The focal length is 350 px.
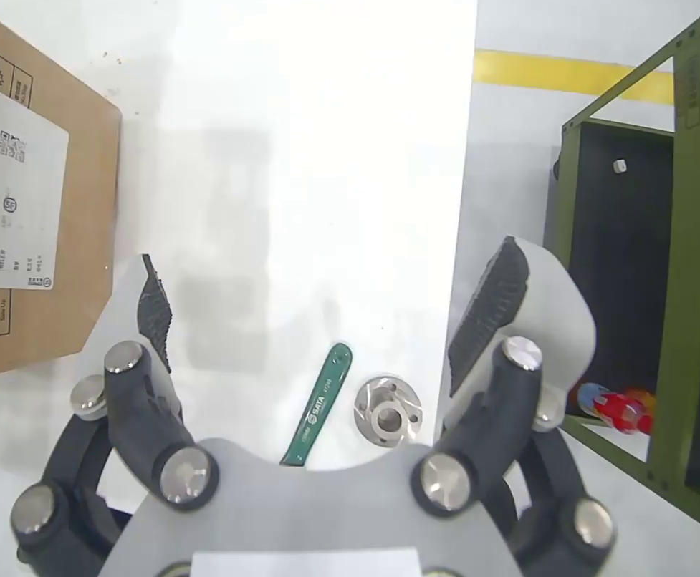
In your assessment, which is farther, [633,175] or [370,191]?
[633,175]

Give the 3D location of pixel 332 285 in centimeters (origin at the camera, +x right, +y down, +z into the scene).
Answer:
(-1.8, -0.3, 31.0)

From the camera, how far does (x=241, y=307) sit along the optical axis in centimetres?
31.4

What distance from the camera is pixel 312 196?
307mm

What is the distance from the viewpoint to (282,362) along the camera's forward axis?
0.314 metres

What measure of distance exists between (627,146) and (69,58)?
1056mm

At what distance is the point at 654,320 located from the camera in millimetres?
763

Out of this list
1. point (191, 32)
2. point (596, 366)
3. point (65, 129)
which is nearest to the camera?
point (65, 129)

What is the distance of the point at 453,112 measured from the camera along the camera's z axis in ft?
0.980

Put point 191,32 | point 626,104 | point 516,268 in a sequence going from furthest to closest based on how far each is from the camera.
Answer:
point 626,104
point 191,32
point 516,268

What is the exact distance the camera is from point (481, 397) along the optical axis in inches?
2.99

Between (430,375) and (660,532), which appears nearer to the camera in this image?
(430,375)

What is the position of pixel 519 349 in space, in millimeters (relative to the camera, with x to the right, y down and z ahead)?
(38, 14, 82)

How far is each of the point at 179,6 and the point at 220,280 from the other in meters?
0.291

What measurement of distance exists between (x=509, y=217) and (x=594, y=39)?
598 mm

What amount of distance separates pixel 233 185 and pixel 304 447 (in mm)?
242

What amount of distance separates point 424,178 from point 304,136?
118mm

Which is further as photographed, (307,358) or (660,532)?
(660,532)

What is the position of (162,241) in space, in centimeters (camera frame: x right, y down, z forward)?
(-18.1, -4.3, 31.3)

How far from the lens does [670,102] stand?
90.5 cm

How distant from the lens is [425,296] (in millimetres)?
306

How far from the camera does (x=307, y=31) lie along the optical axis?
301 millimetres

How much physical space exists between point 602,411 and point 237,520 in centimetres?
78.9
